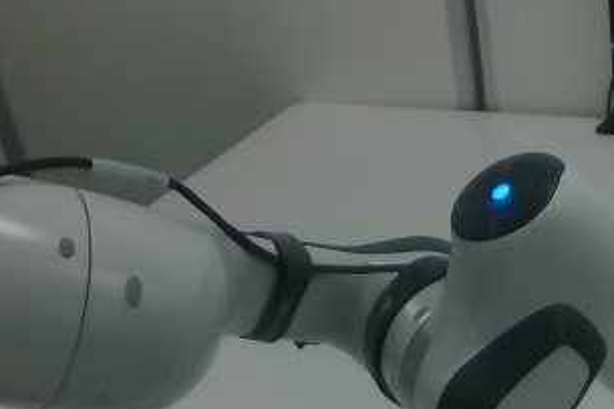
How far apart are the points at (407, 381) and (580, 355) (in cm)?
10.3
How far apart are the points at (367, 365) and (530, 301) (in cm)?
13.9
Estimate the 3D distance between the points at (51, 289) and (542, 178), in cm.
27.1
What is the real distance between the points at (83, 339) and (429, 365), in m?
0.214
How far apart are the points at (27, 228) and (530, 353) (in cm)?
27.6
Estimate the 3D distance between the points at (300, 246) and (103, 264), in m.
0.197
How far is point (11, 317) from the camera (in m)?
0.530
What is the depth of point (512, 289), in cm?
67.5
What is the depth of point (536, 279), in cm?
67.5
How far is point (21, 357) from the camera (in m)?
0.540
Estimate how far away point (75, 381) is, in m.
0.556
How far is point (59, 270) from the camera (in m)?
0.539
